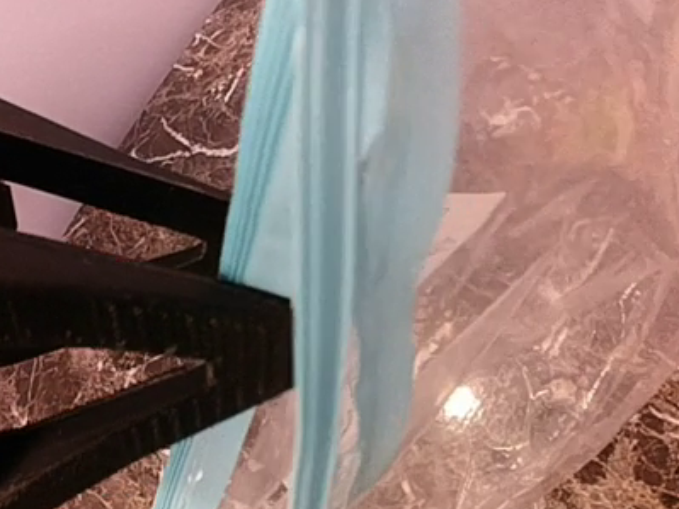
Say which is more distant from the camera: the spot at pixel 535,484 or the spot at pixel 39,480.
the spot at pixel 535,484
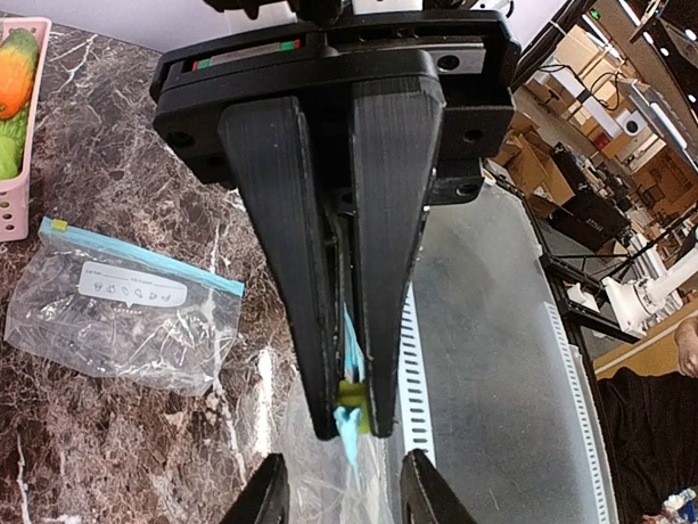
Say which is more distant from the camera: the spot at pixel 279,195 or the spot at pixel 171,516.
the spot at pixel 171,516
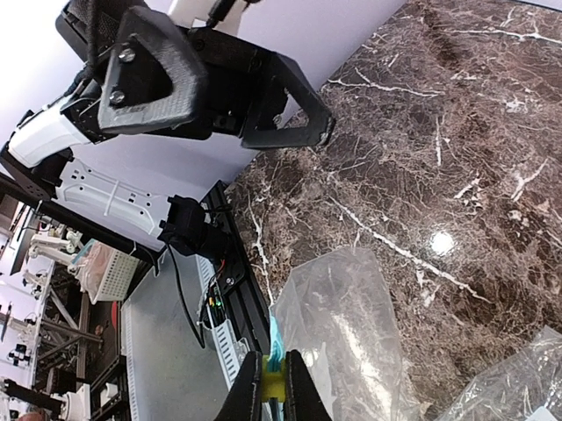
Say which is more distant from the camera: the spot at pixel 84,369 or the spot at pixel 306,83.
the spot at pixel 84,369
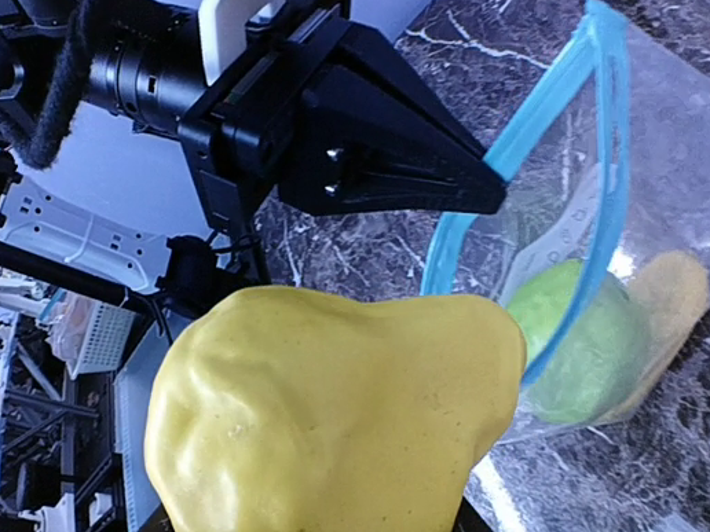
Say which is more distant from the camera: the spot at pixel 26,76 or the spot at pixel 534,494.
the spot at pixel 534,494
